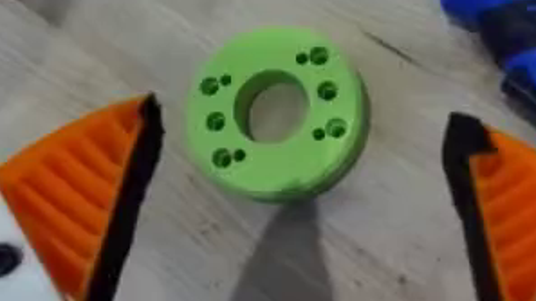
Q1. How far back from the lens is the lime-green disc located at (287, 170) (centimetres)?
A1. 30.9 centimetres

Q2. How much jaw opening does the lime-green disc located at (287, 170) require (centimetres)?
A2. 9.0 centimetres

